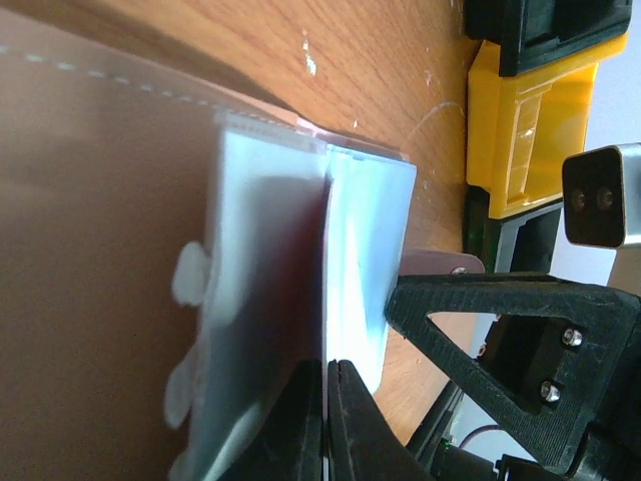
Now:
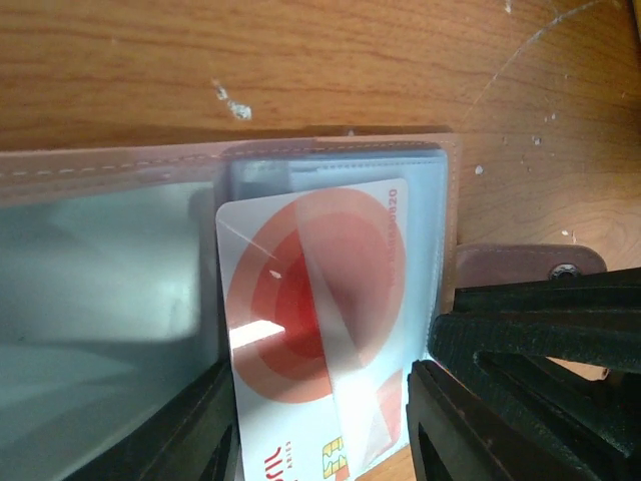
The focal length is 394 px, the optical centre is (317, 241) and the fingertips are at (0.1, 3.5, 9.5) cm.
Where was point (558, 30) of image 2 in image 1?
[442, 112]
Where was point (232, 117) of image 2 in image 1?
[305, 67]
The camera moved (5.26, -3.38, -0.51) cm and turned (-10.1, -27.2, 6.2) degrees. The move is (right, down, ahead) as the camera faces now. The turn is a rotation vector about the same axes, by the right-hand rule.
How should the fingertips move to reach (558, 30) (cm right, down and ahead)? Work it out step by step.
Same point in image 1: (442, 112)
Lens distortion: small
Without the rotation = (442, 112) rotated by (10.1, 27.2, -6.2) degrees = (709, -68)
Disparity in x = 709 − 558 = 151 px
Pixels from centre = 709 − 317 = 392 px
Depth = (focal length × move right − pixels from centre × move ahead) ÷ disparity = (394 × 5.26 − 392 × (-0.51)) ÷ 151 = (2072.44 − (-199.92)) ÷ 151 = 2272.36 ÷ 151 = 15.0 cm
Right of the camera ≈ 9.3 cm
Down from the camera ≈ -8.2 cm
From the fingertips = (right, down, depth) − fingertips = (9.3, -8.2, 15.0) − (0.1, 3.5, 9.5) = (9.2, -11.7, 5.5) cm
Would closing now pinch that exact spot? no
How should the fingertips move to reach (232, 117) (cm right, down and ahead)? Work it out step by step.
Same point in image 1: (305, 67)
Lens distortion: small
Without the rotation = (305, 67) rotated by (10.1, 27.2, -6.2) degrees = (486, -57)
Disparity in x = 486 − 232 = 254 px
Pixels from centre = 486 − 317 = 169 px
Depth = (focal length × move right − pixels from centre × move ahead) ÷ disparity = (394 × 5.26 − 169 × (-0.51)) ÷ 254 = (2072.44 − (-86.19)) ÷ 254 = 2158.63 ÷ 254 = 8.5 cm
Right of the camera = (x − centre x) × depth ÷ focal length = (232 − 317) × 8.5 ÷ 394 = -1.8 cm
Down from the camera = (y − centre y) × depth ÷ focal length = (117 − 241) × 8.5 ÷ 394 = -2.7 cm
From the fingertips = (right, down, depth) − fingertips = (-1.8, -2.7, 8.5) − (0.1, 3.5, 9.5) = (-1.9, -6.2, -1.0) cm
Would closing now pinch that exact spot? no
